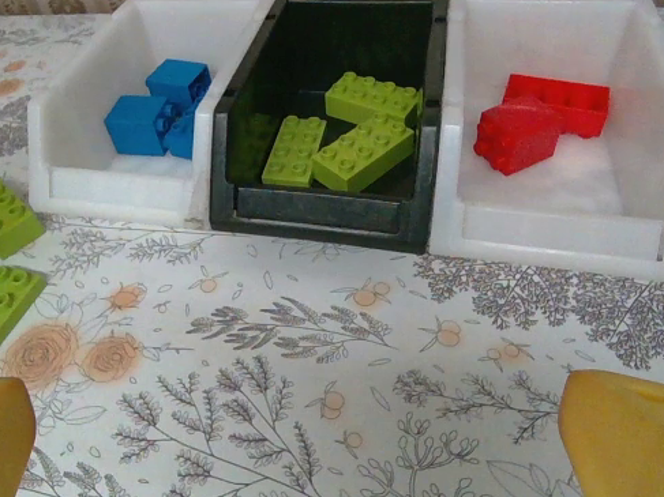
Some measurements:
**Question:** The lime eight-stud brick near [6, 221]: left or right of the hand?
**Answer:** left

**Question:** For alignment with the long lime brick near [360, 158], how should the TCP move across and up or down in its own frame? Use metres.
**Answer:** right: 0.045 m and down: 0.048 m

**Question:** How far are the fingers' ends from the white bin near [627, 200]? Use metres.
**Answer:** ~0.285 m

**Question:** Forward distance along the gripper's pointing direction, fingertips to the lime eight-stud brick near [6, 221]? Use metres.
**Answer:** ~0.232 m

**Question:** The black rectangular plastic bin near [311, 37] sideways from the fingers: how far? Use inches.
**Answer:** right: 0.7 in

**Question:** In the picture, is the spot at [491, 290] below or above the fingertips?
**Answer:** above

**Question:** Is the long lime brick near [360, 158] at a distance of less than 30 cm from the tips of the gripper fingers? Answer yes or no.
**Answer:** yes

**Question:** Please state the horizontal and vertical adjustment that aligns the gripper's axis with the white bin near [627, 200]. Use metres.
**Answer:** right: 0.193 m and down: 0.056 m

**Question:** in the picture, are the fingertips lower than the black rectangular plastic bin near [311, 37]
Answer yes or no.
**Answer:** yes

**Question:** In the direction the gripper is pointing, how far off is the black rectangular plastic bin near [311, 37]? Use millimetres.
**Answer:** ~335 mm

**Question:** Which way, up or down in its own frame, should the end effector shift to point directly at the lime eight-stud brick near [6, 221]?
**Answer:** down

